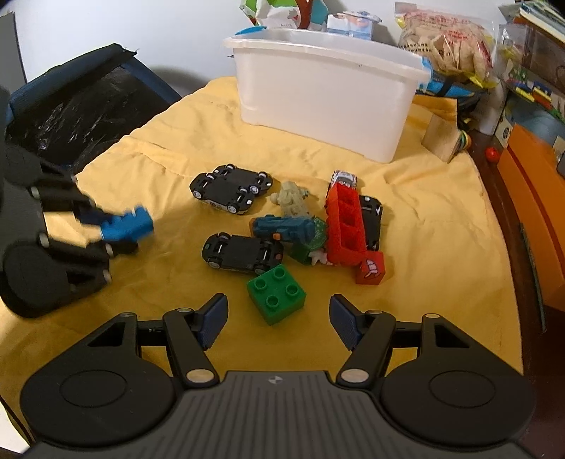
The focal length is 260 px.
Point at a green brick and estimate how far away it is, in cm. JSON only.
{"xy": [276, 294], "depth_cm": 17.8}
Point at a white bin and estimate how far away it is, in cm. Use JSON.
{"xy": [328, 102], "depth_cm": 29.1}
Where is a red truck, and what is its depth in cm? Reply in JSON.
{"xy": [348, 226], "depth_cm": 19.6}
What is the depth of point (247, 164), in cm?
30.4
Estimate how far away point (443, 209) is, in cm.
25.3
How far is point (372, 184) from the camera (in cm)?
27.8
